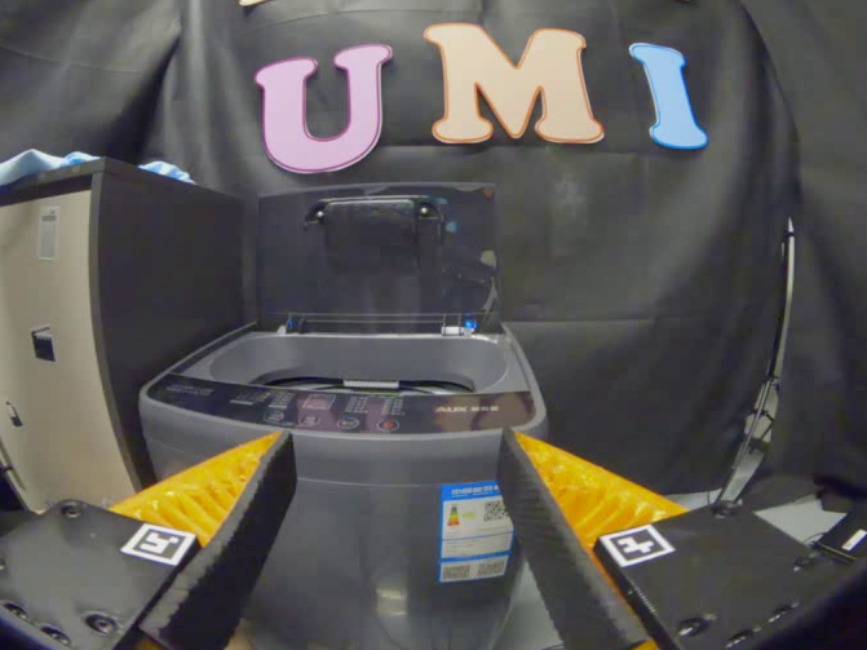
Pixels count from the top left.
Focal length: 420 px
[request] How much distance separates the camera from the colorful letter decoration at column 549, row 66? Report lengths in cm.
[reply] ~69.3 cm.
